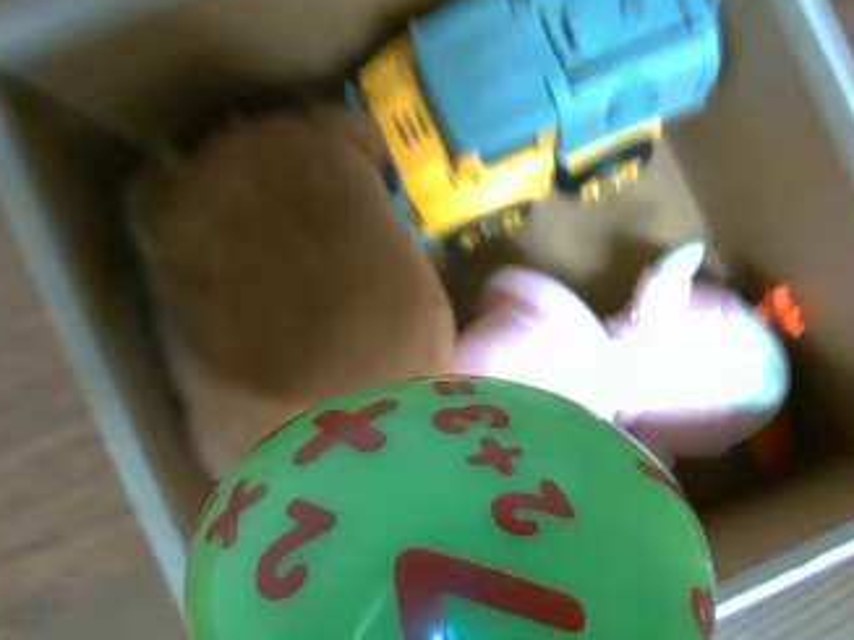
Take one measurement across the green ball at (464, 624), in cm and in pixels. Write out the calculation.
Real size ≈ 4.3 cm
Edges: (189, 624), (711, 624)
Apparent size = 711 - 189 = 522 px
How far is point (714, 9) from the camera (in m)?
0.221
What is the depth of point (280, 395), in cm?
20.6
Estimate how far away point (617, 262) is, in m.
0.289
